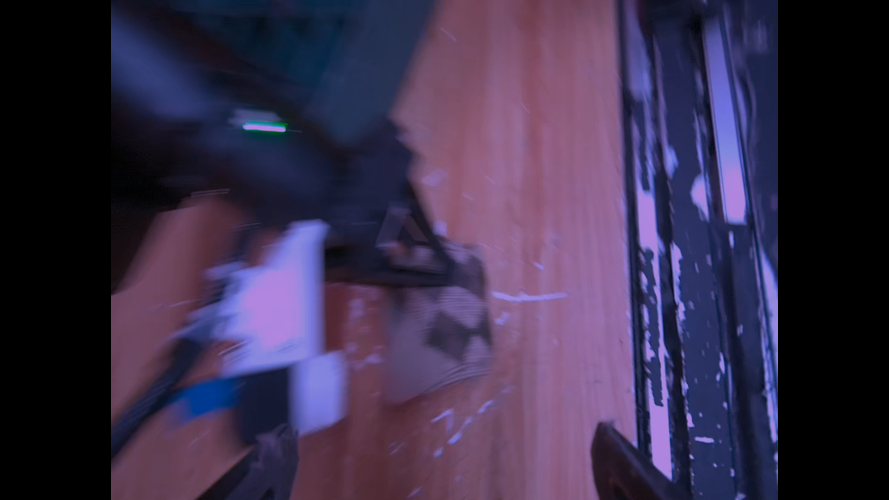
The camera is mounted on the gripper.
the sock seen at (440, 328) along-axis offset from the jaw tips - 12 cm
